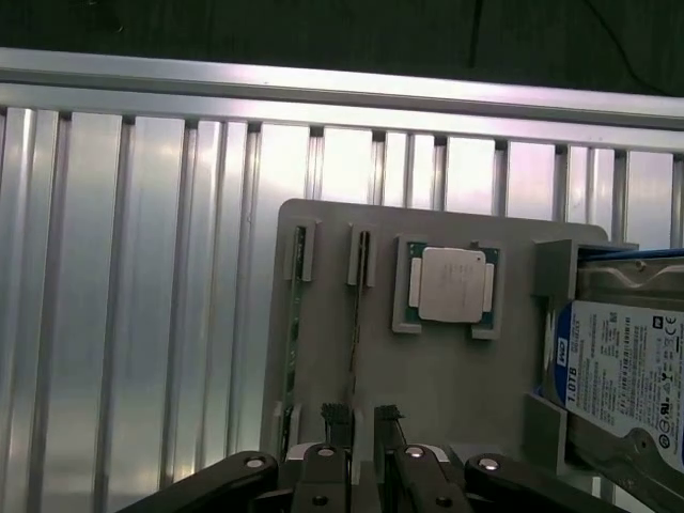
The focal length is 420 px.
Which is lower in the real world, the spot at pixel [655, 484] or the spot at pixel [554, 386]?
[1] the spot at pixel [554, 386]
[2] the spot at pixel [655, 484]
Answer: [1] the spot at pixel [554, 386]
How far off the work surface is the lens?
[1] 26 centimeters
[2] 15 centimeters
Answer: [1] 26 centimeters
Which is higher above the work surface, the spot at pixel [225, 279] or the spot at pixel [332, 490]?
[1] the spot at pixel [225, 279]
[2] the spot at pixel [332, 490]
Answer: [2] the spot at pixel [332, 490]
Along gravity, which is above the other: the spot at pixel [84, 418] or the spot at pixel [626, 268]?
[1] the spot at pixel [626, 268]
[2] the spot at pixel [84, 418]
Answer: [1] the spot at pixel [626, 268]
